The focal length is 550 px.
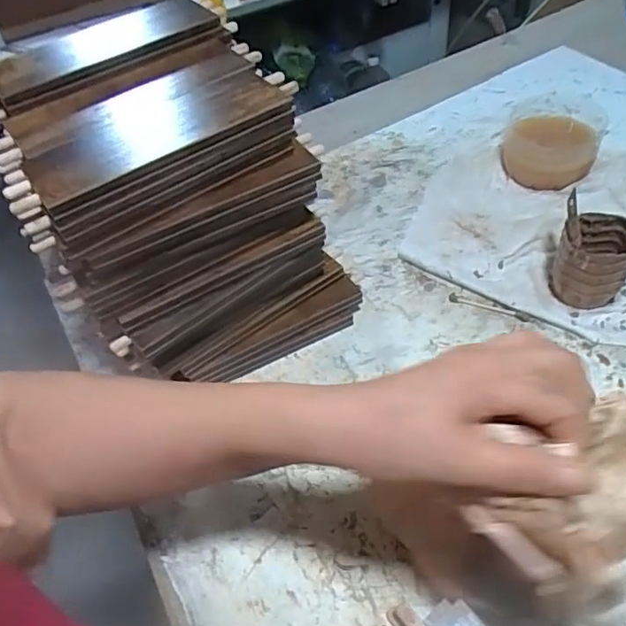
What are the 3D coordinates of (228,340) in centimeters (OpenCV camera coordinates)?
(-7.6, 2.5, 49.7)

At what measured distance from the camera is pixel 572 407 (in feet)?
0.751

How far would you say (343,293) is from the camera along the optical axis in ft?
1.793

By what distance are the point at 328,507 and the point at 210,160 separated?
0.281 metres

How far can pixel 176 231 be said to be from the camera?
0.418m

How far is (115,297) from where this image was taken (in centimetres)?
42.0

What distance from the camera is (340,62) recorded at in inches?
72.57

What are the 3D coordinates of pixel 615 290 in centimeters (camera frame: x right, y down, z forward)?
(28.3, -2.1, 50.9)

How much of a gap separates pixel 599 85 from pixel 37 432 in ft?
2.743

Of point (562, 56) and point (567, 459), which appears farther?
point (562, 56)

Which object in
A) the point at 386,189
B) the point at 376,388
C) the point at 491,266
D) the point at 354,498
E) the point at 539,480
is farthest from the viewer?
the point at 386,189

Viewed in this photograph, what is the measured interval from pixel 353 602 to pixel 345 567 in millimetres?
26

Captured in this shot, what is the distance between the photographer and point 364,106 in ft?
2.759

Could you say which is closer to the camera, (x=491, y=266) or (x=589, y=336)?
(x=589, y=336)

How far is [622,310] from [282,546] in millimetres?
387

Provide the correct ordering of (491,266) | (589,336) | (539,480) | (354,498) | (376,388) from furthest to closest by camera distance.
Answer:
(491,266), (589,336), (354,498), (376,388), (539,480)

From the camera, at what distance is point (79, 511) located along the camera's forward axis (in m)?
0.323

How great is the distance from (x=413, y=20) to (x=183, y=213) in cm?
173.1

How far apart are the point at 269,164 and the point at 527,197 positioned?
0.356 m

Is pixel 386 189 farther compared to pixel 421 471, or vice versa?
pixel 386 189

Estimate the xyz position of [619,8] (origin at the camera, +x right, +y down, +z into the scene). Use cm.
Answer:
(48.8, -48.4, 88.9)

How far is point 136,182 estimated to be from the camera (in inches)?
14.87

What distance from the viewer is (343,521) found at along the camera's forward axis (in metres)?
0.430
